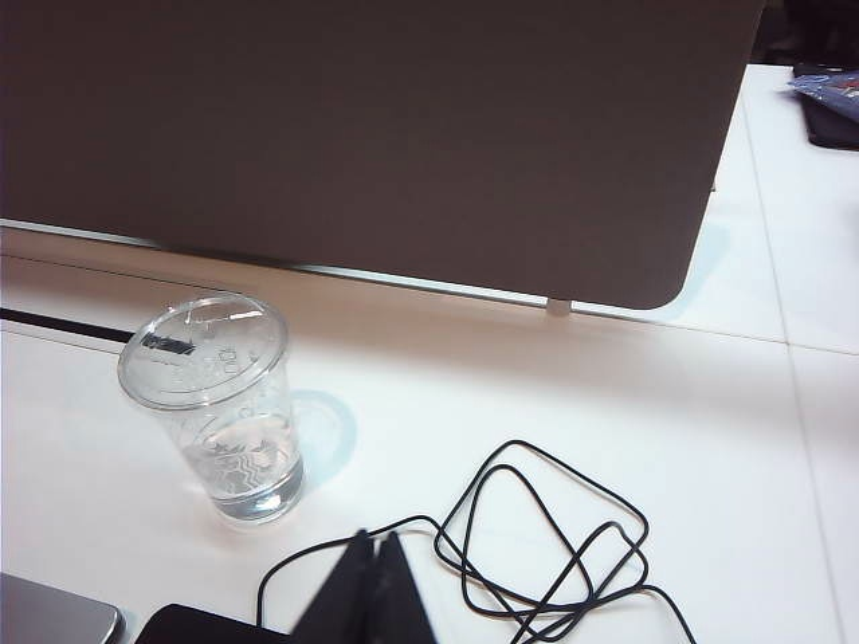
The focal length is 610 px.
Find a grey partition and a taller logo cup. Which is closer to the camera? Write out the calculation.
Grey partition: pixel (403, 133), depth ≈ 47.4 cm
Taller logo cup: pixel (220, 401), depth ≈ 33.2 cm
Compare the depths: 33.2 < 47.4
Answer: taller logo cup
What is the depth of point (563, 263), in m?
0.525
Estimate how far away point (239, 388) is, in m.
0.337
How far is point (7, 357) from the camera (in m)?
0.571
